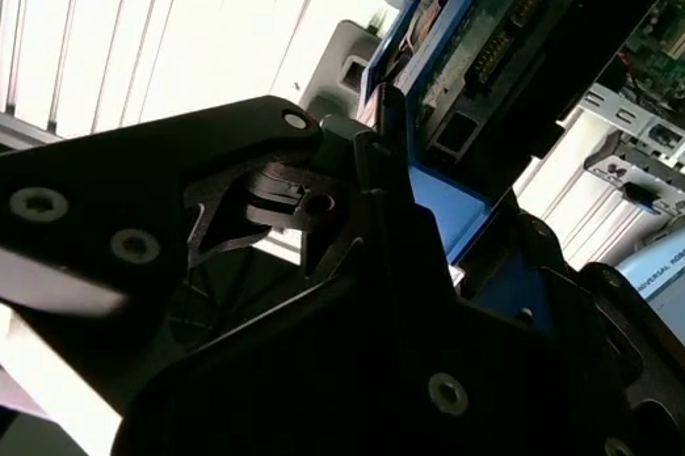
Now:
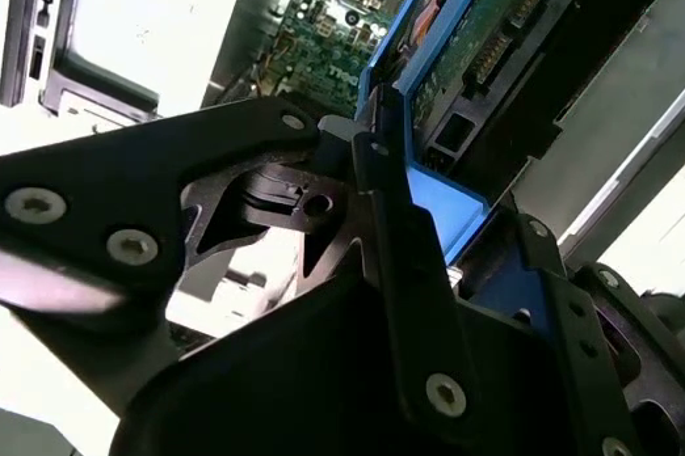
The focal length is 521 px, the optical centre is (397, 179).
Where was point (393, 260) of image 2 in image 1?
on the gripper
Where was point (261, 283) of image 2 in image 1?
hidden
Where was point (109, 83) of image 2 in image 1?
out of view
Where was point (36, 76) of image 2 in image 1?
out of view
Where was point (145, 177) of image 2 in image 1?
on the gripper
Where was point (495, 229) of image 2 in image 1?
on the gripper
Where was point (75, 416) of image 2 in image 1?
on the gripper
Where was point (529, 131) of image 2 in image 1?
moved
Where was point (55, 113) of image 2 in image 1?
out of view
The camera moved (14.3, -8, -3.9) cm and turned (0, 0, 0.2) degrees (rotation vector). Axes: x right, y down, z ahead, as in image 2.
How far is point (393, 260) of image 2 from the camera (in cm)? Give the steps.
Same point in image 1: it moves with the camera, so can't triangulate
Depth by eye: about 8.3 cm
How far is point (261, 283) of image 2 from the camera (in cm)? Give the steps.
Same point in image 1: hidden, so can't triangulate
Depth by eye: about 56.0 cm
